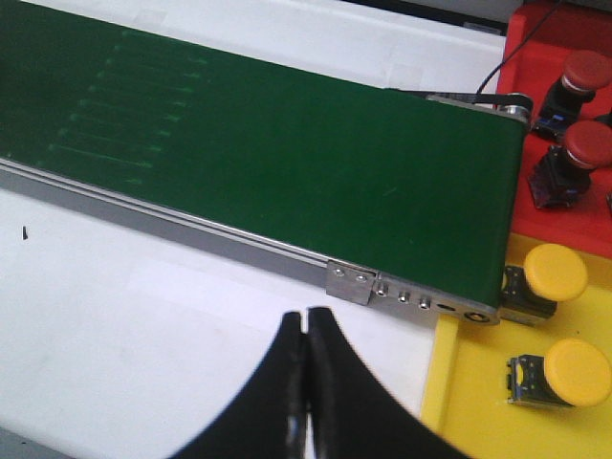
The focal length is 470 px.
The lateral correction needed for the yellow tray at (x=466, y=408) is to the right.
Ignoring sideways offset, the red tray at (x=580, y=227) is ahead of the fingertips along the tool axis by 26.7 centimeters.
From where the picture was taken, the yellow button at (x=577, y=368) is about 27.0 centimeters away.
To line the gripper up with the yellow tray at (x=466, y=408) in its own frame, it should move 11.0 centimeters right and 17.1 centimeters down.
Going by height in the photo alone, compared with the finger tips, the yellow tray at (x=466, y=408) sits lower.
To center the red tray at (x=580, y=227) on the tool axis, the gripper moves 22.4 centimeters right and 7.3 centimeters down.
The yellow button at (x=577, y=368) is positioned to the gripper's right.
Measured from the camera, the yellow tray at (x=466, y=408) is 33.3 centimeters away.
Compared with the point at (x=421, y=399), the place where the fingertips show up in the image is higher.
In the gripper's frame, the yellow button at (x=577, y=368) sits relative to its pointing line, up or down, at 10.4 centimeters down.
